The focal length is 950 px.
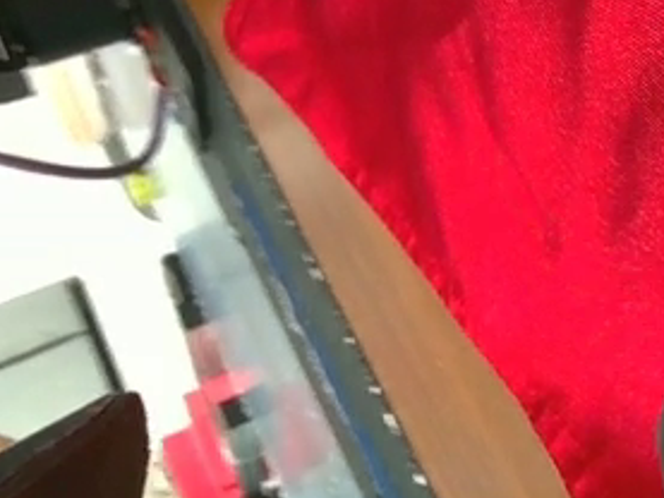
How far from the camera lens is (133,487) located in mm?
142

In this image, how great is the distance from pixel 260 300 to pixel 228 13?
25.3 centimetres

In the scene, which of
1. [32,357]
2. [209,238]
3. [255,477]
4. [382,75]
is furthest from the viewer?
[32,357]

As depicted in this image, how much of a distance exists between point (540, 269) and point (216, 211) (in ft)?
1.31

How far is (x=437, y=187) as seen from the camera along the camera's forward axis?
0.673ft

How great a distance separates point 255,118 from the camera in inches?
15.35

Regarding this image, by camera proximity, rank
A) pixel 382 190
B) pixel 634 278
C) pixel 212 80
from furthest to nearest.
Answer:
pixel 212 80 → pixel 382 190 → pixel 634 278

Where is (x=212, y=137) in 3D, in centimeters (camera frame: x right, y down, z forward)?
(-5.9, -5.6, 48.5)

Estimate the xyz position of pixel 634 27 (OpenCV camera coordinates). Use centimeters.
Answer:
(3.9, -2.9, 12.1)

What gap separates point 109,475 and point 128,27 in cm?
40.4

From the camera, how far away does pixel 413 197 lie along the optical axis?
0.22 m

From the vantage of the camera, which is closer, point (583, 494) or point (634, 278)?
point (634, 278)

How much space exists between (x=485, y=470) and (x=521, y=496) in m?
0.03

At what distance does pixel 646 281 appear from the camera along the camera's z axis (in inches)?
5.47

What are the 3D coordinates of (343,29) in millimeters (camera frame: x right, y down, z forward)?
(3, -51, 221)

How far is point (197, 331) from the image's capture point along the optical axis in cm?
94.1

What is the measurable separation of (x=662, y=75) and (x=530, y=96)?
37mm

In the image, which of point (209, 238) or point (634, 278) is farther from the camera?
point (209, 238)

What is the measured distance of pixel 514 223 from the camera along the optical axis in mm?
176

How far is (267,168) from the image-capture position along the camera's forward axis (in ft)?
1.33

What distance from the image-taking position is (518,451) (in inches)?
9.16

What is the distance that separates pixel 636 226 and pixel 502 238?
4.8cm

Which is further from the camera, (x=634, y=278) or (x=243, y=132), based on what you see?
(x=243, y=132)
